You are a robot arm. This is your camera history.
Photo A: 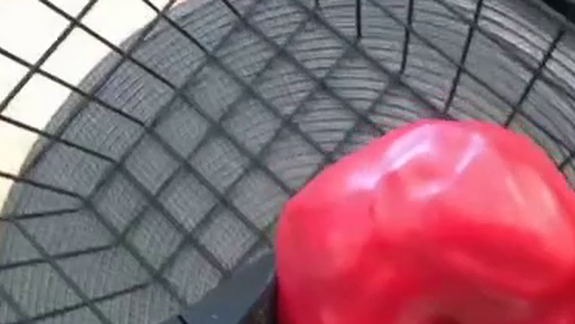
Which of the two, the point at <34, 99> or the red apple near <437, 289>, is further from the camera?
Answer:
the point at <34, 99>
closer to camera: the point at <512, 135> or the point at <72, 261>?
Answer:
the point at <512, 135>
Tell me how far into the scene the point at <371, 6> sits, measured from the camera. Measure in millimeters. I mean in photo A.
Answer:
257 millimetres
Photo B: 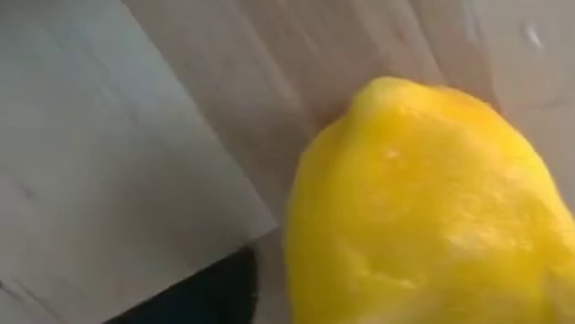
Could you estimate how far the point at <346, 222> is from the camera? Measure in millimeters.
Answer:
75 millimetres
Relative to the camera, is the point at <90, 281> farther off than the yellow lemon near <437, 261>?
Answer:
yes
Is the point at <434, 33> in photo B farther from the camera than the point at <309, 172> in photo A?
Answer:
no
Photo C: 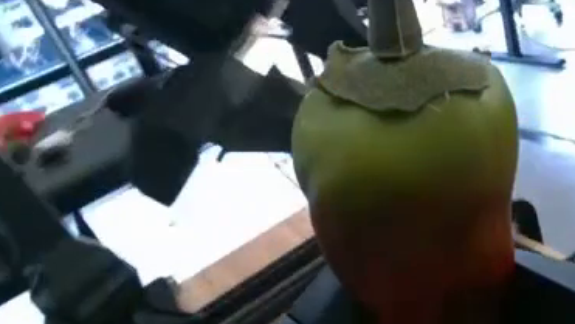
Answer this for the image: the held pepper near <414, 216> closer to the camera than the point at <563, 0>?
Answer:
yes
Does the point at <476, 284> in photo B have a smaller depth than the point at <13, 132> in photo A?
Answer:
yes
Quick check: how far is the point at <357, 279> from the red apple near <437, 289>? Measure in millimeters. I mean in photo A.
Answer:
13 millimetres
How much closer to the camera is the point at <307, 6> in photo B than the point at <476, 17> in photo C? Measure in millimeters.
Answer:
3791 millimetres
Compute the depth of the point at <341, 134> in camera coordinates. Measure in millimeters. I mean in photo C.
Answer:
72 millimetres
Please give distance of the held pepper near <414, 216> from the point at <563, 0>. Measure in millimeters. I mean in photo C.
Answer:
4510 millimetres
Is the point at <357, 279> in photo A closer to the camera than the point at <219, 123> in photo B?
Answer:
yes
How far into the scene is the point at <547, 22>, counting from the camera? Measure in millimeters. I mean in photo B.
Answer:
93 millimetres
